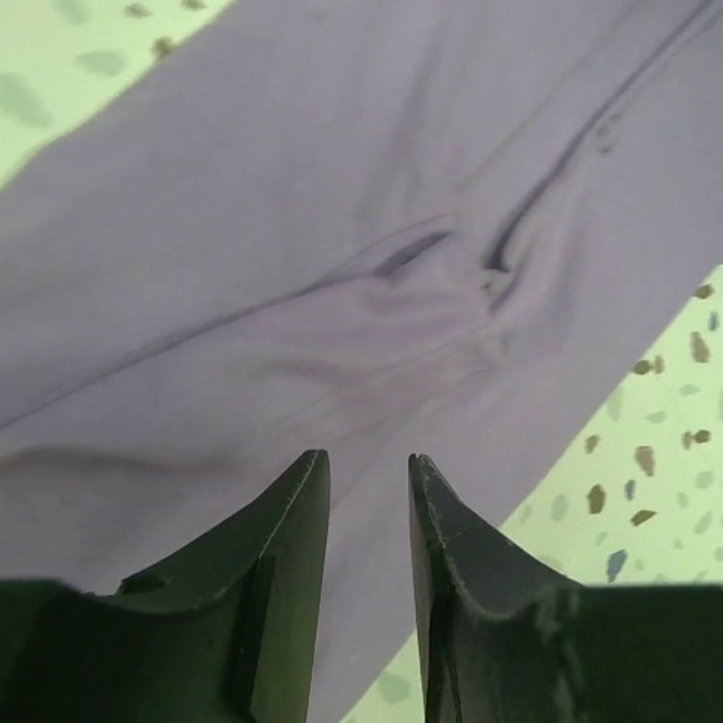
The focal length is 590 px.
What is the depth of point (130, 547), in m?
0.214
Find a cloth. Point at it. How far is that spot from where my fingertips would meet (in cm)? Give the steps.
Where the fingertips would meet: at (367, 463), depth ≈ 14.8 cm
Cloth: at (375, 232), depth ≈ 24.4 cm
Forward = object depth - fingertip depth = 24.4 - 14.8 = 9.6 cm
Right of the fingertips ≈ -0.2 cm
Down from the fingertips ≈ -8.0 cm
Straight-line distance = √(forward² + right² + down²) = √(9.6² + (-0.2)² + (-8.0)²) = 12.5 cm
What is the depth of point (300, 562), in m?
0.101
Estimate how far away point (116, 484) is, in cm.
21.1
